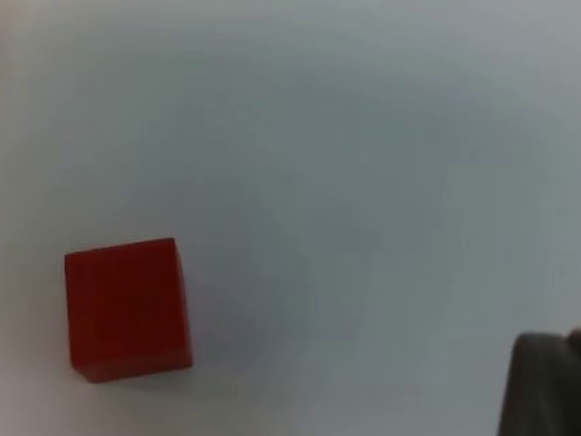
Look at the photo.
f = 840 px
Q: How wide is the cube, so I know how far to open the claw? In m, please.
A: 0.050 metres
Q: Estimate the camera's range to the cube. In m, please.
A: 0.357 metres
